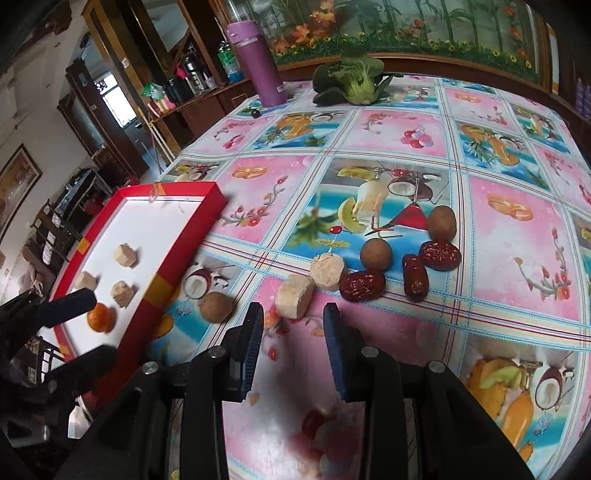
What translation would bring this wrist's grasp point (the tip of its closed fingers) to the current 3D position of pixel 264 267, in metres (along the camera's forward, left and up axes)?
(0.044, 0.023, 0.023)

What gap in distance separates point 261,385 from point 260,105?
21.48 inches

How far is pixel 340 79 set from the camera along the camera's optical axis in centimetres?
27.5

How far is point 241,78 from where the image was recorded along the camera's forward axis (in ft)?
3.645

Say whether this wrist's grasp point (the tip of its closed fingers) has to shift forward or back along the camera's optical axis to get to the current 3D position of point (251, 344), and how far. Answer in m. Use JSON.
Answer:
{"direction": "back", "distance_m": 0.043}

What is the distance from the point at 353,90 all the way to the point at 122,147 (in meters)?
3.719

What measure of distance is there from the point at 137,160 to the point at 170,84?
7.527 feet

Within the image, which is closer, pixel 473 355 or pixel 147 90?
pixel 473 355

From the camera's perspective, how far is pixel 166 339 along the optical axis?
15.8 centimetres

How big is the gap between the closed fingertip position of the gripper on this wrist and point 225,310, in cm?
5.1

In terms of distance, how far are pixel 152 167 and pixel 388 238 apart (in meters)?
3.804

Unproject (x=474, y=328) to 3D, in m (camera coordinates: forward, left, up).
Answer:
(0.098, -0.109, -0.047)

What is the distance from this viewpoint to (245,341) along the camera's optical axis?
3.34 inches

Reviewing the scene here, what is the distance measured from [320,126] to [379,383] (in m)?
0.320

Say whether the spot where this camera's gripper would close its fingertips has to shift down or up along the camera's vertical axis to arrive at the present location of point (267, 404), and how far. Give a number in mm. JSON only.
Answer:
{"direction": "down", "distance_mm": 54}

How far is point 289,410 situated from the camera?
10.6 cm

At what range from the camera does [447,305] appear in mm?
113

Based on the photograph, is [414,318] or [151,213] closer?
[414,318]

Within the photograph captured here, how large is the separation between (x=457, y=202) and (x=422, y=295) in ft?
0.329

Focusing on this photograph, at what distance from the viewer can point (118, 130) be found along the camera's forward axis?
2.337 m

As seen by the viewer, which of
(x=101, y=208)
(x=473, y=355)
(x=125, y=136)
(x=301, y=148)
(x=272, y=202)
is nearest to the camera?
(x=473, y=355)

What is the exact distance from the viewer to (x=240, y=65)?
1.046 m

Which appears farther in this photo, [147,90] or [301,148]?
[147,90]

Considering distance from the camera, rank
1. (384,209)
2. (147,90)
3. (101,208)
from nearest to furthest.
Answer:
(384,209) < (147,90) < (101,208)

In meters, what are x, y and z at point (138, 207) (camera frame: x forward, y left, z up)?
(0.299, 0.247, 0.068)

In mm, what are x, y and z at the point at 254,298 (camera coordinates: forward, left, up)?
(159, 27, -35)

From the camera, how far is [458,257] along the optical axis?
0.379ft
